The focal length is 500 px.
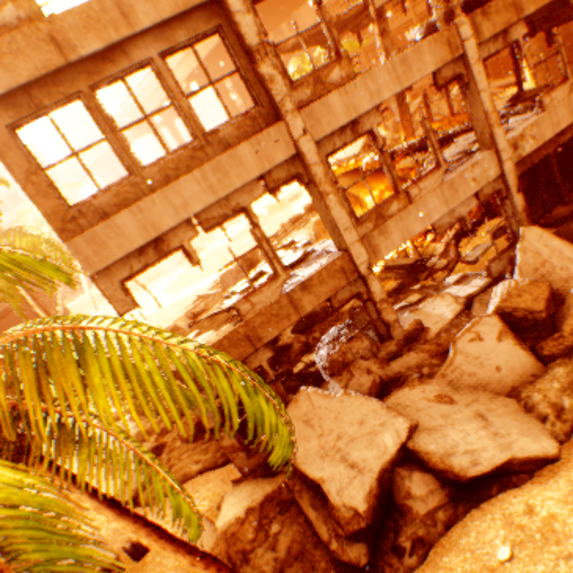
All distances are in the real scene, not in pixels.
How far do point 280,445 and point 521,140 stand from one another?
39.8 feet

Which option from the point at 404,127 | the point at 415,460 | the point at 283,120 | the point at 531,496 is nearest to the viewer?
the point at 531,496

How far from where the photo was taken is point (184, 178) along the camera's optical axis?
10130 millimetres

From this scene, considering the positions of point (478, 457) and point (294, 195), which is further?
point (294, 195)

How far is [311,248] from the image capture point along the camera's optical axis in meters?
13.3

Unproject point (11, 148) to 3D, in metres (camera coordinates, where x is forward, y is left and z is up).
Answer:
(9.20, 4.44, 2.18)

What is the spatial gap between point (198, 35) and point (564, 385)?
9.65 metres

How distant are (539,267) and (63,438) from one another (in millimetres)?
10992

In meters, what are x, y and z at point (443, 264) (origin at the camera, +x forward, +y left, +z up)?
(16.67, -5.35, 0.68)

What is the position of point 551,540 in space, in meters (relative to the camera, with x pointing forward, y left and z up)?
(6.91, -4.09, -3.92)

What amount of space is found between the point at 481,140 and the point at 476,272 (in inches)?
139

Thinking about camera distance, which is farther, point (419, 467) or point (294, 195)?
point (294, 195)

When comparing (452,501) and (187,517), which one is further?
(452,501)

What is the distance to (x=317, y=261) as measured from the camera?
39.2 feet

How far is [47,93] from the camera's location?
9.35 m

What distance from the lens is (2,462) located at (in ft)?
12.8

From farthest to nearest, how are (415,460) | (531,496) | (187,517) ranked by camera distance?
1. (415,460)
2. (531,496)
3. (187,517)

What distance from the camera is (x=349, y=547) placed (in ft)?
27.4

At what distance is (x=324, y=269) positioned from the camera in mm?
11382

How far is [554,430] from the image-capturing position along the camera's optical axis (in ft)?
28.6

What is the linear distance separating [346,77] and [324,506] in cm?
895

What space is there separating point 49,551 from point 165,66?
886 cm

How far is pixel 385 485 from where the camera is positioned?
343 inches
